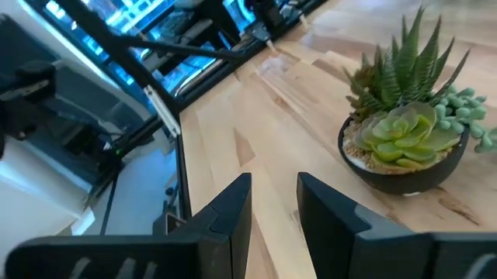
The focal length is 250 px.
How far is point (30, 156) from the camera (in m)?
2.63
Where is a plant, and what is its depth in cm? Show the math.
Position in the image: (402, 139)
Edge pixels: (376, 163), (434, 109)
Size in pixels = sqrt((434 - 376)^2 + (163 - 109)^2) = 79 px
Real size: about 6.1 cm
Distance from the camera = focal length * real size / size in pixels = 250 * 6.1 / 79 = 19.3 cm
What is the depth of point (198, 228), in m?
0.06
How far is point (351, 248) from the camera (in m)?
0.06
